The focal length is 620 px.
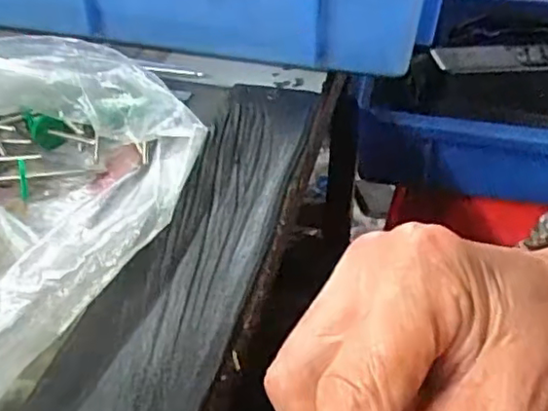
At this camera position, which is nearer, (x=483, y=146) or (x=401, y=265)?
(x=401, y=265)

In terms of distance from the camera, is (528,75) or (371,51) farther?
(528,75)

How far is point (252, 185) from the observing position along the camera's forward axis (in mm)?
270

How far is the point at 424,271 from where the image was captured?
164 millimetres

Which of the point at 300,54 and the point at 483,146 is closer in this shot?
the point at 300,54

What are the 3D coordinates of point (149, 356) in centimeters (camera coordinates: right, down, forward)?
(-3.9, 4.7, 19.9)

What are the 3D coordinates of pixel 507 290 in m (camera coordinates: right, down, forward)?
(0.063, 0.023, 0.172)

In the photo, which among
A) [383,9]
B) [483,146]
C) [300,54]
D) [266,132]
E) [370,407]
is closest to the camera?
[370,407]

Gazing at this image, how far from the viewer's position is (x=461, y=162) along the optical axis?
0.48 metres

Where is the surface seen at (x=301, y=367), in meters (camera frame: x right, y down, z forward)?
(0.007, 0.044, 0.174)

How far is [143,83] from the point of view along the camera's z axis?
29.6cm

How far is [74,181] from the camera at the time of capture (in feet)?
0.93

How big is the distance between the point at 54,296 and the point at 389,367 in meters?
0.10

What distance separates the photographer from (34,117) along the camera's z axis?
29.9 cm

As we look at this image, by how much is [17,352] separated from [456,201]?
409mm

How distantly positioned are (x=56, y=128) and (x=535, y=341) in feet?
0.76

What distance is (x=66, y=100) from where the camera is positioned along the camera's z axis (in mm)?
298

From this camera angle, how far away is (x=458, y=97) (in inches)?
22.56

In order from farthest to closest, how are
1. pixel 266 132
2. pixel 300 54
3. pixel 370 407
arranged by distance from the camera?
pixel 300 54
pixel 266 132
pixel 370 407

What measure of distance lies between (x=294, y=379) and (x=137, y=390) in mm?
49

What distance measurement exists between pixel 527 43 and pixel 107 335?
1.771 feet

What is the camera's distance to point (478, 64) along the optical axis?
1.870ft

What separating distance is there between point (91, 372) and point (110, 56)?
0.17 metres
